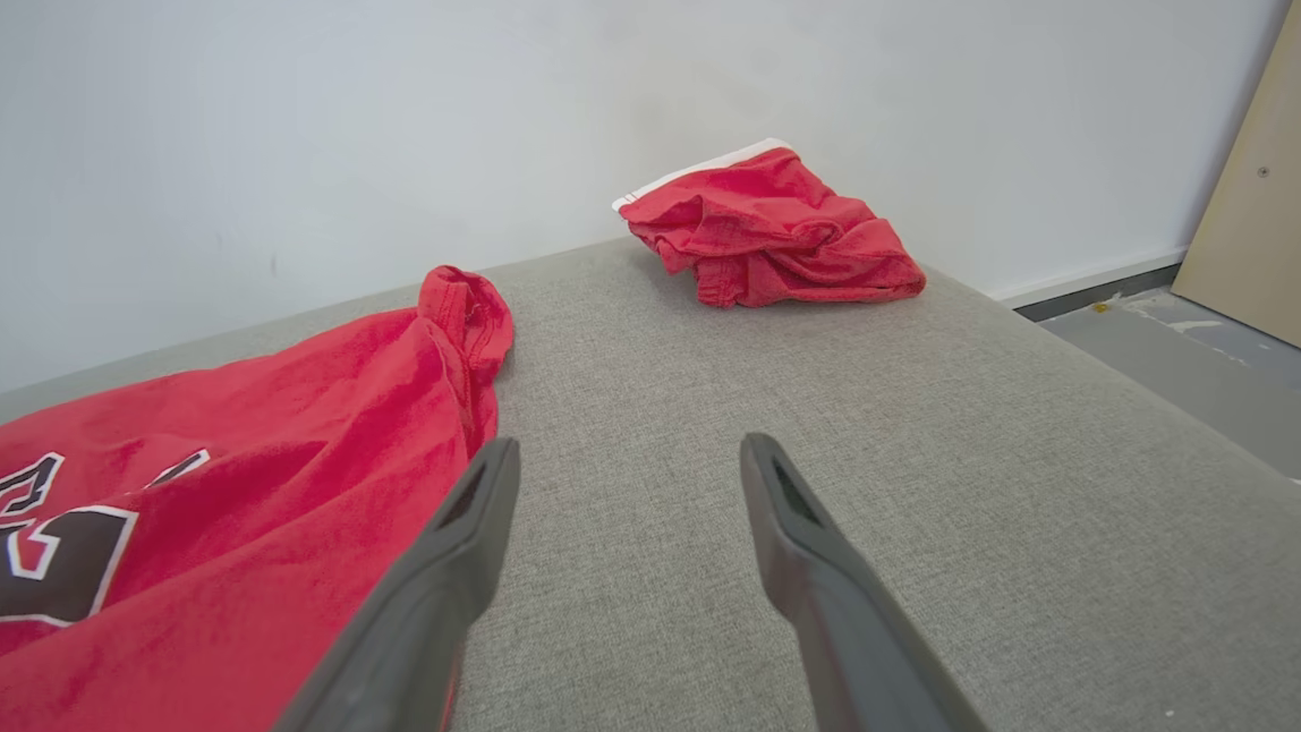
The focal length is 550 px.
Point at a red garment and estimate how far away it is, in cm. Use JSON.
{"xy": [741, 218], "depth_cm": 28.1}
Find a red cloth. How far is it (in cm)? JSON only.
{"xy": [263, 470], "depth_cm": 22.3}
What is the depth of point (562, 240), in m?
0.608
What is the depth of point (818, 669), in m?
0.075
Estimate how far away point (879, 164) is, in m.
0.660
